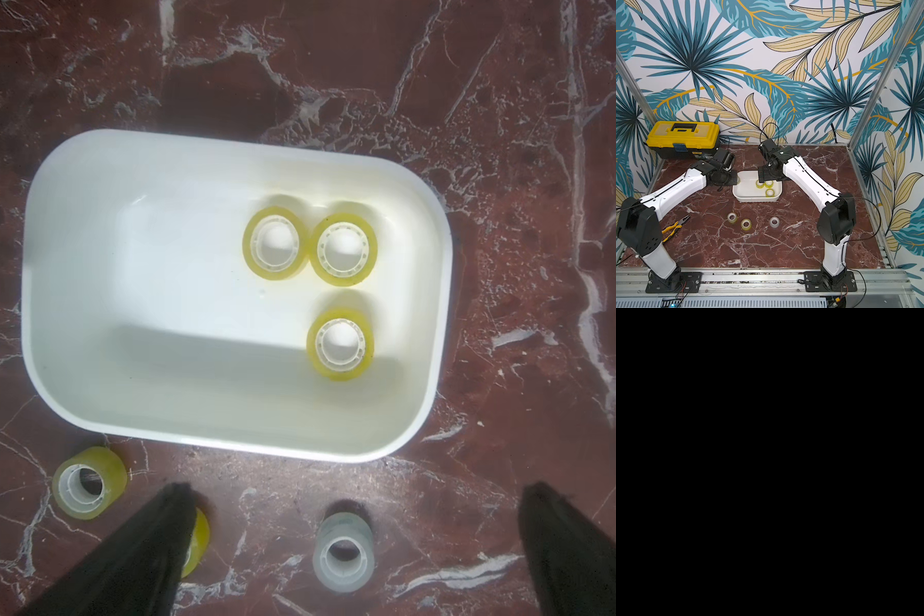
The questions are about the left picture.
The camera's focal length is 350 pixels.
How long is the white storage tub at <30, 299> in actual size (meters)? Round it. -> 0.25m
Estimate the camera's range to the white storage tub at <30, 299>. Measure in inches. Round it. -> 8in
